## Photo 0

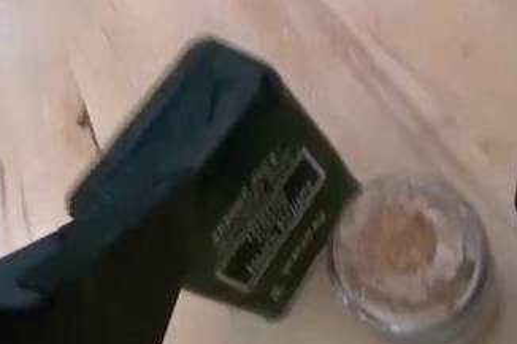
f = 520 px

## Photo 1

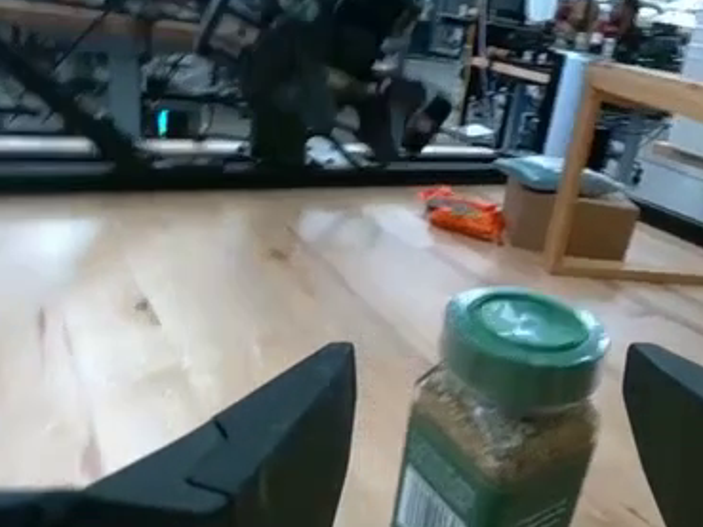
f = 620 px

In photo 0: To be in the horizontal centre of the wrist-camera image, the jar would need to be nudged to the left.
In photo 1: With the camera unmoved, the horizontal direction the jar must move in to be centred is left.
